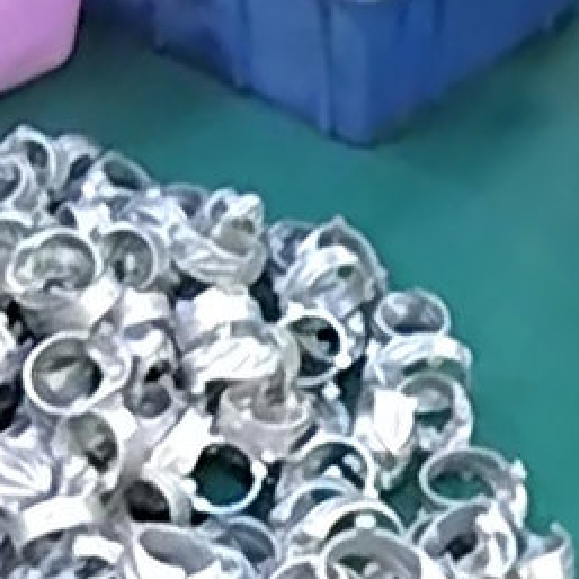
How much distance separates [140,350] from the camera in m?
0.41

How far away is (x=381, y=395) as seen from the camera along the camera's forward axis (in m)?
0.41

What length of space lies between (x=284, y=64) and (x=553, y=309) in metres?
0.15

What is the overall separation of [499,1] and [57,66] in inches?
7.20

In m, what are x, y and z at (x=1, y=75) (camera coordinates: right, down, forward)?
(-0.114, -0.085, 0.568)

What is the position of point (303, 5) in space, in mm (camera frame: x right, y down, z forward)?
(5, -105, 527)

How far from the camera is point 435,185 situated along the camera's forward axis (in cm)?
53.6

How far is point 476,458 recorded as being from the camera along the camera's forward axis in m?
0.41

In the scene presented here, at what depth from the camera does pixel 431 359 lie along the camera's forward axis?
420mm

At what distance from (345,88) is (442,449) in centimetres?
17.7

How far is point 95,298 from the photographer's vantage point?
1.334 ft

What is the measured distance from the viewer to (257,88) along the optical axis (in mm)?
572

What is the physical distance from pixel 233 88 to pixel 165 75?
33 mm

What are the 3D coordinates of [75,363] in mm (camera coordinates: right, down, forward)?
(-61, 21, 406)

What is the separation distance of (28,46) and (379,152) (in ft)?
0.48

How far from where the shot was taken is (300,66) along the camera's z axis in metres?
0.54

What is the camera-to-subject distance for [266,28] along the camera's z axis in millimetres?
546

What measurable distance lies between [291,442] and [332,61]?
179mm
